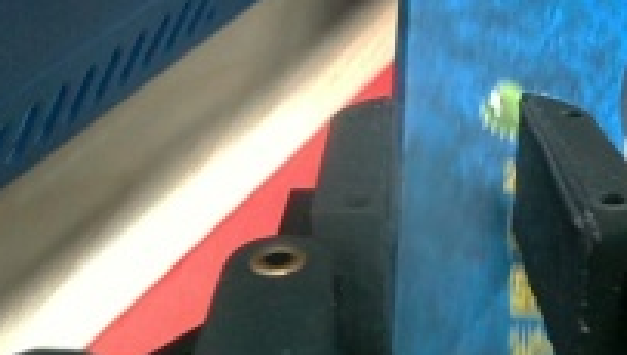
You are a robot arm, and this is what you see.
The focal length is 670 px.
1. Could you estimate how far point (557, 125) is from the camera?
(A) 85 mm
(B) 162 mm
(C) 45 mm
A
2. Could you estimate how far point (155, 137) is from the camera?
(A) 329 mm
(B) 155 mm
B
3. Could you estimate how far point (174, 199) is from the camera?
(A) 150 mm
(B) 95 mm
A
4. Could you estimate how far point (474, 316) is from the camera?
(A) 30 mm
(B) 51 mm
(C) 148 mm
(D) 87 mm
D
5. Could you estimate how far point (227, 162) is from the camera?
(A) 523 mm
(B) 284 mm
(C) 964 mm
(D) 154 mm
D
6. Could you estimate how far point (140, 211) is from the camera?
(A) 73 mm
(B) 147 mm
B
